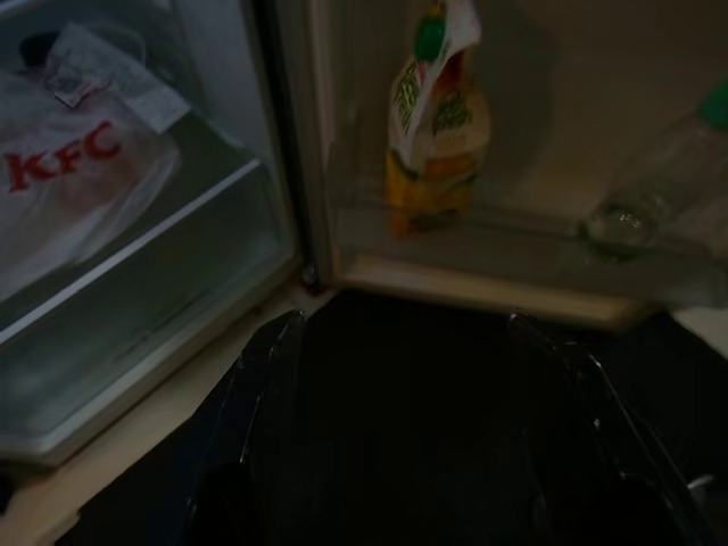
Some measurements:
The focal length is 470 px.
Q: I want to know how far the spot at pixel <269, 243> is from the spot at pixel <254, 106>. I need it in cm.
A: 22.2cm
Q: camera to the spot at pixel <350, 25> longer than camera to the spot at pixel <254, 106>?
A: no
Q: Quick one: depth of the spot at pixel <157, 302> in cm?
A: 50.4cm
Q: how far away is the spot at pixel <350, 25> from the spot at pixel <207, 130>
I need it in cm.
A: 22.8cm
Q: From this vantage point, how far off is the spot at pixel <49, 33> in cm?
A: 40.5cm
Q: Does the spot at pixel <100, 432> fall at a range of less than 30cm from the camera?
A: no
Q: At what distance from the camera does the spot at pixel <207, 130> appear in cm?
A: 47.9cm
